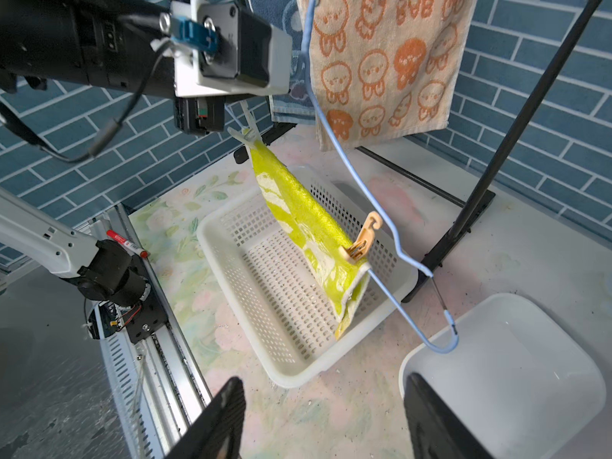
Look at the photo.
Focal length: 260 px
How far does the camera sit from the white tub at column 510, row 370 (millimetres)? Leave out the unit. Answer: 377
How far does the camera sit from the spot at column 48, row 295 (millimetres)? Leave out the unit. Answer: 603
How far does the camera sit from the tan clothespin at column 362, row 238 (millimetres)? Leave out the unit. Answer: 262
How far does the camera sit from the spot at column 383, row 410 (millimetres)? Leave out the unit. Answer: 379
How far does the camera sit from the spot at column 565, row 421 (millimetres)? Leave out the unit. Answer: 300
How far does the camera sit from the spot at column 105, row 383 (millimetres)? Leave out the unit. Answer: 473
